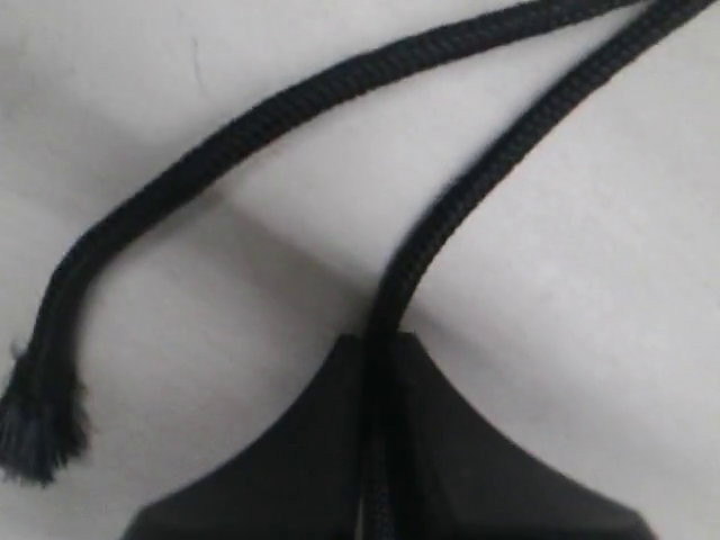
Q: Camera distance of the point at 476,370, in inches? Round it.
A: 5 in
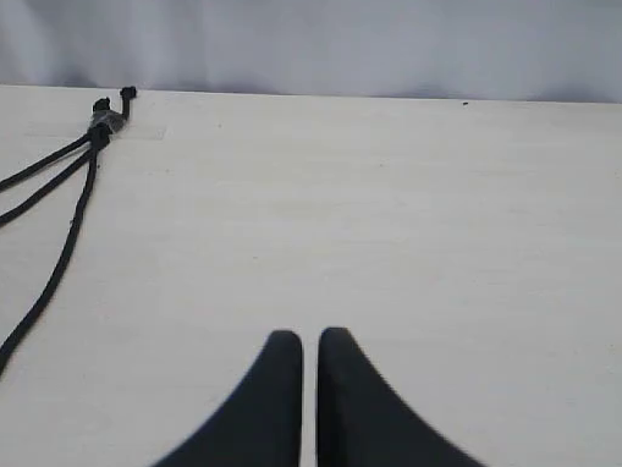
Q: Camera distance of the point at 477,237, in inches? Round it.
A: 19 in
